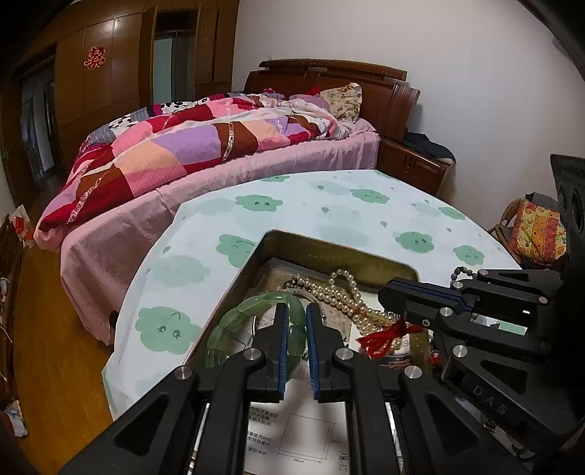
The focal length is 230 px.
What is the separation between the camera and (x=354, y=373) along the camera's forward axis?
0.221ft

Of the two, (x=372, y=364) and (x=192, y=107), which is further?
(x=192, y=107)

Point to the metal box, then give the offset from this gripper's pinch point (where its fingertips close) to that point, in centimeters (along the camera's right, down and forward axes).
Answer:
[331,252], offset (3.4, -3.4, 7.7)

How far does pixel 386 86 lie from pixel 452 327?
74.72 inches

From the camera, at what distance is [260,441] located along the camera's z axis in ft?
0.345

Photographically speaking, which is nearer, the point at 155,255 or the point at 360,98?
the point at 155,255

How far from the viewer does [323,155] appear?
1.078 m

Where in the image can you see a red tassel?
(380, 338)

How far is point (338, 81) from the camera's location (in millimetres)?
1500

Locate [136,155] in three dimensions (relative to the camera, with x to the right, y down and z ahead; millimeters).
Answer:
(-544, -332, 575)

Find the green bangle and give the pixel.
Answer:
[240,314]

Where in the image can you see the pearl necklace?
(347,296)

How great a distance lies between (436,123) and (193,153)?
5.711 feet

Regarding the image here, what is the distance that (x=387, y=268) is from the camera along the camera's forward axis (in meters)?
0.198

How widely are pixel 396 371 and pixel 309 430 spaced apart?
0.303 feet

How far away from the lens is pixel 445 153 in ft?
4.174

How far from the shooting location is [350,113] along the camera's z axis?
1.406 m

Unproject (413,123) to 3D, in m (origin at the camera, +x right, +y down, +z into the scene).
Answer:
(0.977, -1.057, 1.445)

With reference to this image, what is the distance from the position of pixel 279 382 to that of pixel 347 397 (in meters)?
0.024

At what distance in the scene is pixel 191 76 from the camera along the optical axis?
2.092 meters

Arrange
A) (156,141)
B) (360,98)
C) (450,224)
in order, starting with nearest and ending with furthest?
(450,224), (156,141), (360,98)
